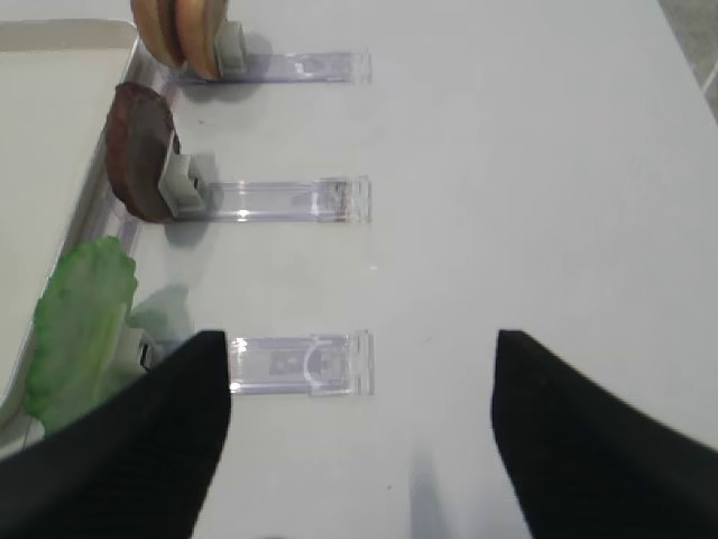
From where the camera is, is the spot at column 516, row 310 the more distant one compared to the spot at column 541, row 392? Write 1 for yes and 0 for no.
1
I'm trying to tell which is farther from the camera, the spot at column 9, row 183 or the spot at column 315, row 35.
the spot at column 315, row 35
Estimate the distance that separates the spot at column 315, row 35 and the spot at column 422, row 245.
25.1 centimetres
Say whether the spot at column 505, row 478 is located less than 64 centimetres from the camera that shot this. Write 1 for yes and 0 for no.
1
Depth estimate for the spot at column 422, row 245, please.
37.9 centimetres
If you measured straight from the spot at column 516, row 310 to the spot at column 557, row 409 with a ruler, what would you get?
27.1 centimetres
